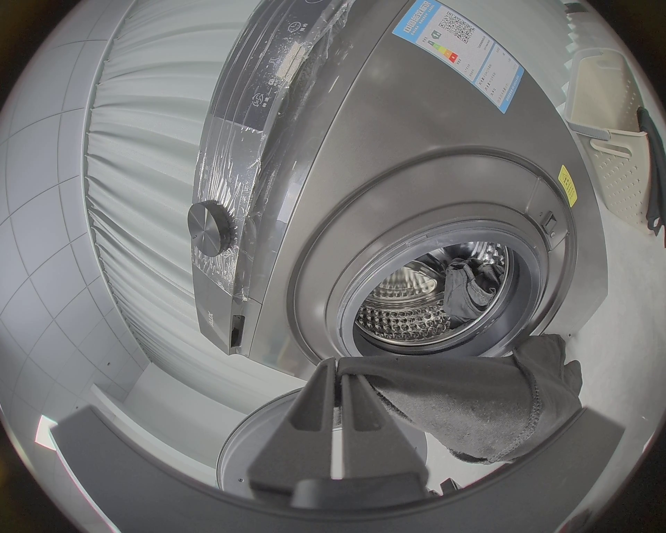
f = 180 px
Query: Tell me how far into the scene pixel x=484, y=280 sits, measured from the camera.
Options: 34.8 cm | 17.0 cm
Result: 34.8 cm
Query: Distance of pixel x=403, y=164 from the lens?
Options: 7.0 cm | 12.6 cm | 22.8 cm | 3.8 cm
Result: 12.6 cm
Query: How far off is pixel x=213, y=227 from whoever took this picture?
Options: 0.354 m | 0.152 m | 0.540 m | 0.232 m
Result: 0.152 m
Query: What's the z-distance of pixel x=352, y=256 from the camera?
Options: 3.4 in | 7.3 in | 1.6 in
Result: 7.3 in
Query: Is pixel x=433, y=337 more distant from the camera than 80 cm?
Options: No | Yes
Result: No
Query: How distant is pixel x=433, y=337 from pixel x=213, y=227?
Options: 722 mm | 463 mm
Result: 463 mm
